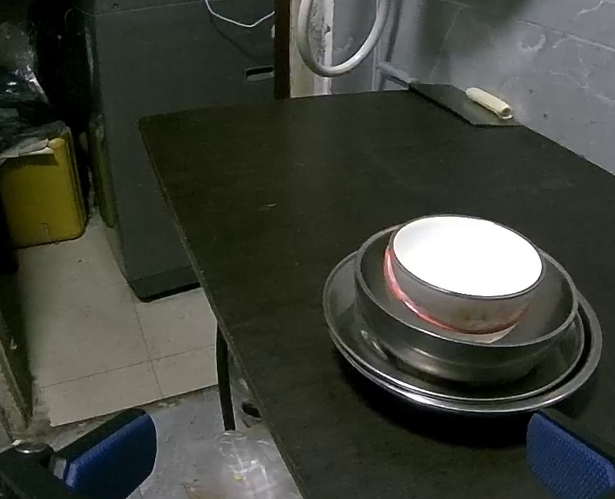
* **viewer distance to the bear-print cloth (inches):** Not in the image
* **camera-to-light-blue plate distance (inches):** Not in frame
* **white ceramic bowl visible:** Yes
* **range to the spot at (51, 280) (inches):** 67.3
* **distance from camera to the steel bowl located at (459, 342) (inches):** 10.2
